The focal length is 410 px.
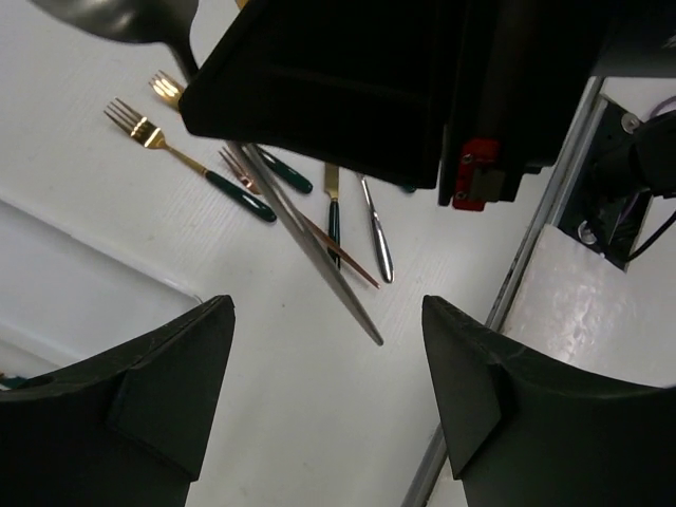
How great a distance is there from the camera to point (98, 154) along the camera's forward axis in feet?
1.316

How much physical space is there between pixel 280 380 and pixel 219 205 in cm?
19.0

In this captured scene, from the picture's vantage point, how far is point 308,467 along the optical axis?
0.421 m

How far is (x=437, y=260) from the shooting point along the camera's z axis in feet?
1.559

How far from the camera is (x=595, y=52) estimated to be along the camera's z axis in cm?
7.6

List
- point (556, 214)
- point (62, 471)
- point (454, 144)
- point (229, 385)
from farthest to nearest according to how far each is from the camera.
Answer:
point (556, 214) > point (229, 385) > point (454, 144) > point (62, 471)

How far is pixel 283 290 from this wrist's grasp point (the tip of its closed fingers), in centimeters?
28.7

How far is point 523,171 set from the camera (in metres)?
0.095

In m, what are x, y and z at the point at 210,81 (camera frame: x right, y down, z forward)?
(-0.037, -0.051, 0.118)

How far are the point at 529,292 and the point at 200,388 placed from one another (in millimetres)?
466

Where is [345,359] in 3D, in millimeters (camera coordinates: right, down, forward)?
(5, 107, 440)

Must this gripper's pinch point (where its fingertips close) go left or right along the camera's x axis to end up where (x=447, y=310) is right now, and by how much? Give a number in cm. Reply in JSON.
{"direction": "right", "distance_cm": 3.8}

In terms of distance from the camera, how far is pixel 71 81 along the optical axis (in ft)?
1.315

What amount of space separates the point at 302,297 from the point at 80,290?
210 millimetres

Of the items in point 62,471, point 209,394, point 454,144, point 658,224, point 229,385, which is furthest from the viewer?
point 658,224

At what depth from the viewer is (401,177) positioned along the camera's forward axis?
0.114 m

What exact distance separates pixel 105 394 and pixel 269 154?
0.391 m

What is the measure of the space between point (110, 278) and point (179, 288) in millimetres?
63

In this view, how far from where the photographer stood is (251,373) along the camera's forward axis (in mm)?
416

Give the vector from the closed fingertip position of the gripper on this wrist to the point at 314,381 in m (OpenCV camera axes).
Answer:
(-0.022, 0.111, 0.281)

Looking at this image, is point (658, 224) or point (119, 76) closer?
point (119, 76)

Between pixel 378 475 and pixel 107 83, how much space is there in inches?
19.29

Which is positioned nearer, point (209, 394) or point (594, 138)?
point (209, 394)

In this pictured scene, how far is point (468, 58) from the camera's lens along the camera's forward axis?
0.276ft

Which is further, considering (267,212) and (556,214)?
(556,214)

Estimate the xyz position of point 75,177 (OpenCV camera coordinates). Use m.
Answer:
(-0.256, -0.078, 0.394)

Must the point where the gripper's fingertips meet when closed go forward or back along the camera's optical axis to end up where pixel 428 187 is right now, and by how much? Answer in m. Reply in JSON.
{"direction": "back", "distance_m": 0.037}
